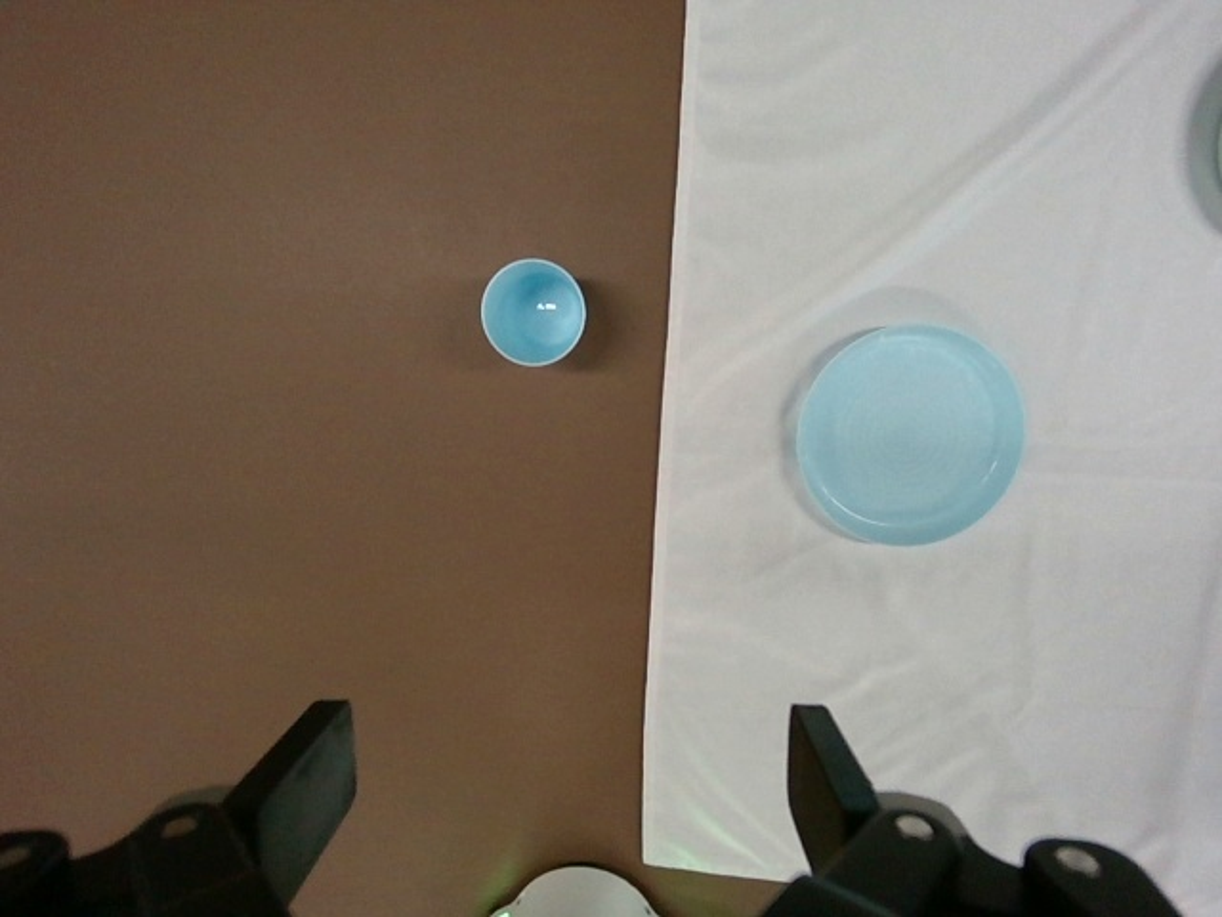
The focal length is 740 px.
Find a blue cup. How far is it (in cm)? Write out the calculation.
Pixel: (531, 312)
Endpoints: (480, 312), (587, 312)
Apparent size = 587 - 480 = 107 px
Actual size ~ 8.5 cm
Distance = focal length * actual size / apparent size = 740 * 8.5 / 107 = 58.8 cm
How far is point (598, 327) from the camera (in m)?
0.618
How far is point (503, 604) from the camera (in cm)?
66.4
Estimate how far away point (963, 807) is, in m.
0.672
